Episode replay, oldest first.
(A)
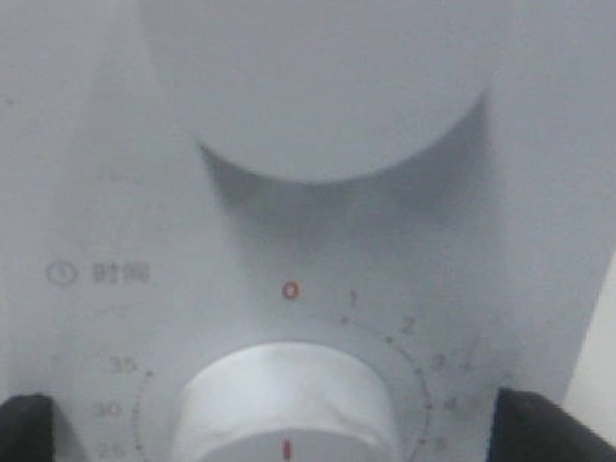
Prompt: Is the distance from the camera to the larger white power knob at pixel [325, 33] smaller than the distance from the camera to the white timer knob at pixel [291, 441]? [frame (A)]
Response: yes

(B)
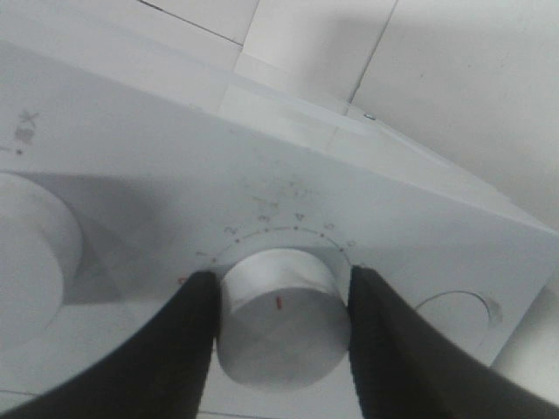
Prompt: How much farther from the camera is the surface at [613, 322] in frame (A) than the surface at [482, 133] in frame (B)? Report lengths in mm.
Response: 112mm

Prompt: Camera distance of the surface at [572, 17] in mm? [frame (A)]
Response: 95mm

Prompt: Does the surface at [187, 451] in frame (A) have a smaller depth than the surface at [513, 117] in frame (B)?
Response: yes

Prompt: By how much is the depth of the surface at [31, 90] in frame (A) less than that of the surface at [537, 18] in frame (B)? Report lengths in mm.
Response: 125mm

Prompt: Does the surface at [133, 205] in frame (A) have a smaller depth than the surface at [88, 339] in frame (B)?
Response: yes

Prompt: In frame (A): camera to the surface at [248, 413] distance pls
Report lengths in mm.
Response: 108mm

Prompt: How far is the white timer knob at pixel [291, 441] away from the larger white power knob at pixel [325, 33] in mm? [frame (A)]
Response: 58mm

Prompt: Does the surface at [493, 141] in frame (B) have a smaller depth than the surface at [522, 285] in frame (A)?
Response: no

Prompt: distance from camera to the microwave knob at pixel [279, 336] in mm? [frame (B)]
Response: 113mm

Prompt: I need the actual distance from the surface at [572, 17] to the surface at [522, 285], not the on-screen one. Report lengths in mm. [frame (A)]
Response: 40mm

